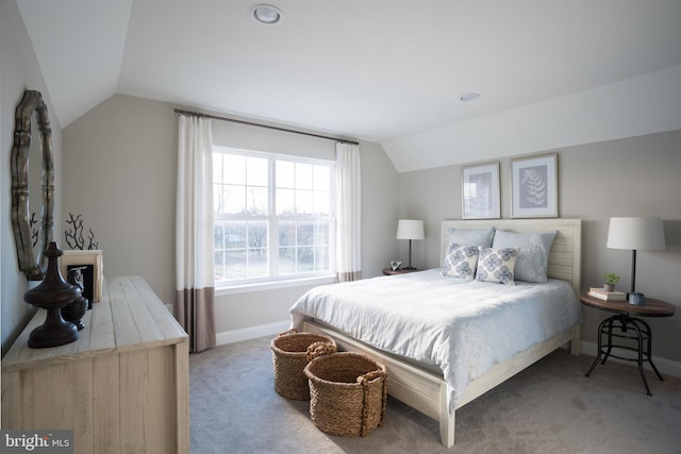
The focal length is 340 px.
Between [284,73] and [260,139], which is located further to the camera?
[260,139]

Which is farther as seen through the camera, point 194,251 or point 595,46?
point 194,251

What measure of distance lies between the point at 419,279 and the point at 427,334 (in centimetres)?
153

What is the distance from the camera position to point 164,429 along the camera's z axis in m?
1.23

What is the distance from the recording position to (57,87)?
204 cm

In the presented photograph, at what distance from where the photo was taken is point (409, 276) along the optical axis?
12.2 feet

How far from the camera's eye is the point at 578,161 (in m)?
3.40

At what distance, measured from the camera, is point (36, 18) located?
1.39 metres

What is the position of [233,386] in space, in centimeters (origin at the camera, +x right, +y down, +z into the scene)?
(-84, 126, 265)

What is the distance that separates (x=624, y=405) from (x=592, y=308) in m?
1.18

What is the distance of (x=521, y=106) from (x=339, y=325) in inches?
110

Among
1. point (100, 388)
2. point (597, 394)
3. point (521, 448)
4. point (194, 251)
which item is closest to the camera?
point (100, 388)

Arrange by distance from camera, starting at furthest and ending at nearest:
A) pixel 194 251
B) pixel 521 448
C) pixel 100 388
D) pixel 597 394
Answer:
pixel 194 251, pixel 597 394, pixel 521 448, pixel 100 388

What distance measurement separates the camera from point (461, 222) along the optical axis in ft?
14.3

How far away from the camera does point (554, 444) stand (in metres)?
1.96

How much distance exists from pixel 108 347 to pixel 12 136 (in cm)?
88

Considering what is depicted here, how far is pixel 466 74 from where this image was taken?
8.64 feet

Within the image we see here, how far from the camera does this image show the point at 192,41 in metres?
2.17

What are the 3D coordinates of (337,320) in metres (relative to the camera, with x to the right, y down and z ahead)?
(-0.02, 0.74, 2.66)

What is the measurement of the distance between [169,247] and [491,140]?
368cm

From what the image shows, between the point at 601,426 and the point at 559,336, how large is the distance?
103 centimetres

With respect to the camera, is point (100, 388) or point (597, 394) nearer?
point (100, 388)

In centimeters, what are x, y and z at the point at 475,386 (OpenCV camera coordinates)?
(83, 99, 207)
